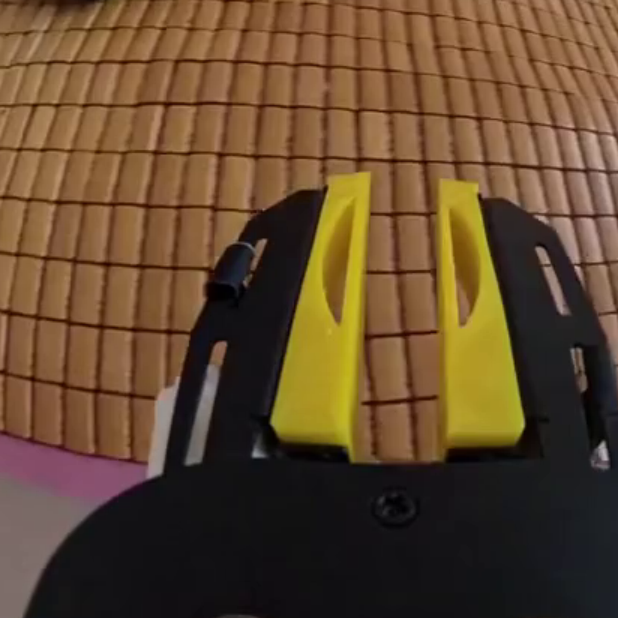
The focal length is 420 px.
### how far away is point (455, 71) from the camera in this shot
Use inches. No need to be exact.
13in

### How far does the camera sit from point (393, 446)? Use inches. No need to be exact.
12in

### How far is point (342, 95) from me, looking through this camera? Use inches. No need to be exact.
13in

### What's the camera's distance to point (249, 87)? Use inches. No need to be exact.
13in

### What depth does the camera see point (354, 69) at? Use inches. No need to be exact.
13in

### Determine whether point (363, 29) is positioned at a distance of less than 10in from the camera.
No

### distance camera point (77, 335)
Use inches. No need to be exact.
12in

